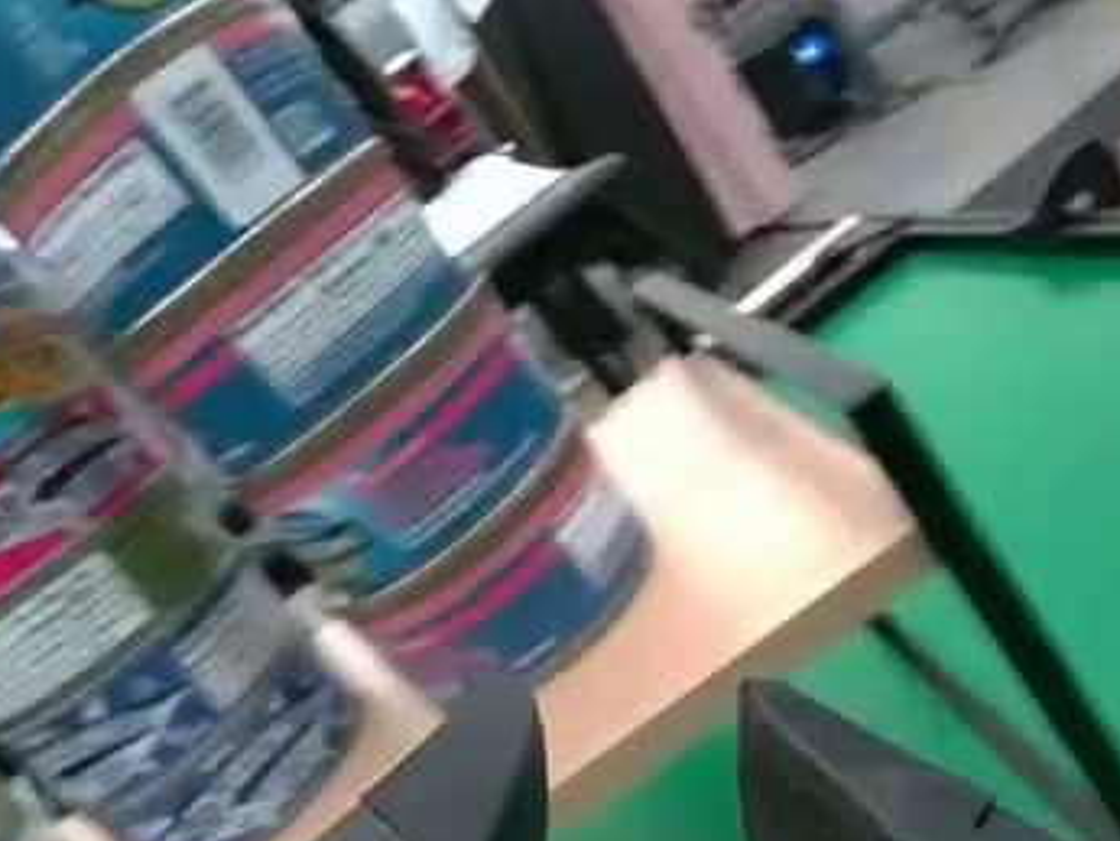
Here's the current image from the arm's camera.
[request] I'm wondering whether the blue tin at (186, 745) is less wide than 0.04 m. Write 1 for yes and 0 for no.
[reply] 0
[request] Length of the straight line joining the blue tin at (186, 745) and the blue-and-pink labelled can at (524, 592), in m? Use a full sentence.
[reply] In the real scene, the blue tin at (186, 745) and the blue-and-pink labelled can at (524, 592) are separated by 0.102 m, point to point.
